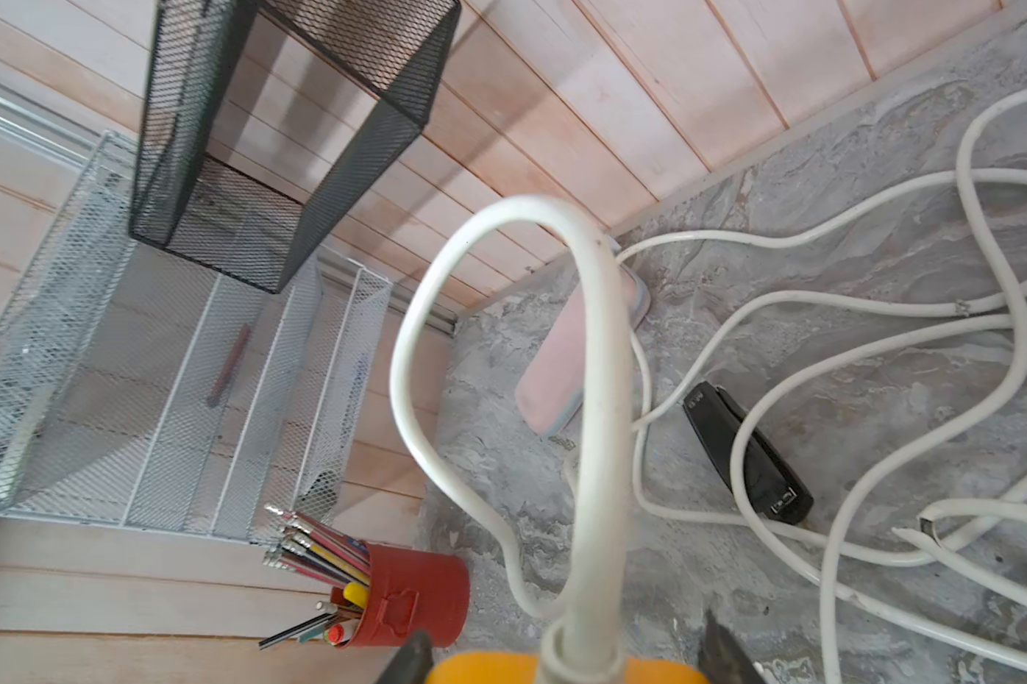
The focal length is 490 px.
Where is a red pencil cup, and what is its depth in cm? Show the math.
Location: (419, 595)
Edges: (369, 595), (467, 610)
Size in the image = sqrt((467 - 369)^2 + (610 - 595)^2) = 99 px
Physical size: about 10.6 cm
Depth = focal length * physical size / size in the image = 490 * 10.6 / 99 = 52.5 cm
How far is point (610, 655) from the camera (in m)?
0.07
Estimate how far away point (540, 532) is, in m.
0.49
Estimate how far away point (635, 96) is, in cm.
43.6
